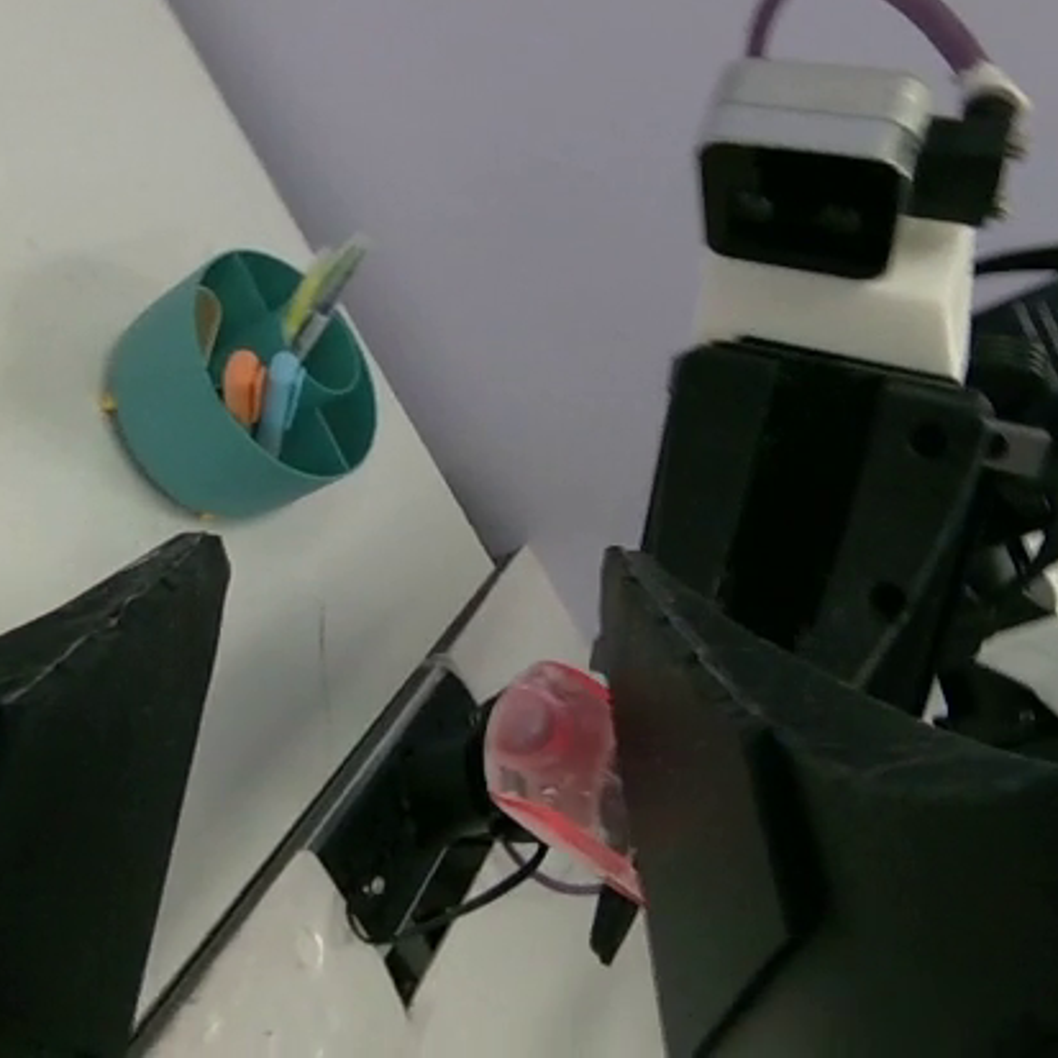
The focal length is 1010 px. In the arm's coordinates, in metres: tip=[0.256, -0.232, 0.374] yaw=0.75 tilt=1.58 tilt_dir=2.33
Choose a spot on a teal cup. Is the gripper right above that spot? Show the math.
Teal cup: at (185, 441)
Spot straight below the gripper: left of the image
Error right in the image ≈ 0.135 m
Error up in the image ≈ 0.276 m
Image right, in the arm's axes = (cos(yaw), sin(yaw)) = (cos(0.75), sin(0.75)) = (0.732, 0.682)
Image up, in the arm's axes = (-sin(yaw), cos(yaw)) = (-0.682, 0.732)
Move = error right * image right + error up * image up = 0.135 * (0.732, 0.682) + 0.276 * (-0.682, 0.732) = (-0.089, 0.294) m
New position = tip + move = (0.256, -0.232) + (-0.089, 0.294) = (0.167, 0.062) m
Length of the move = sqrt((-0.089)^2 + 0.294^2) = 0.307 m
Lined up (within 0.02 m)? 0.307 >= 0.02, so no
